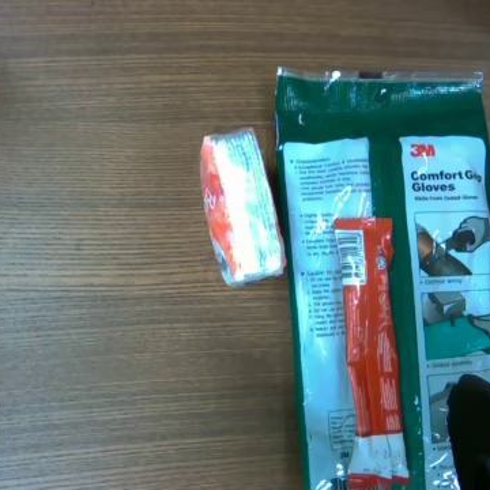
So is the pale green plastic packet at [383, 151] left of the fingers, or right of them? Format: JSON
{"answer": "right"}
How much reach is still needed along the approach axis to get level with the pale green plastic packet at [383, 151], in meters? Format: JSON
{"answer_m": 0.191}
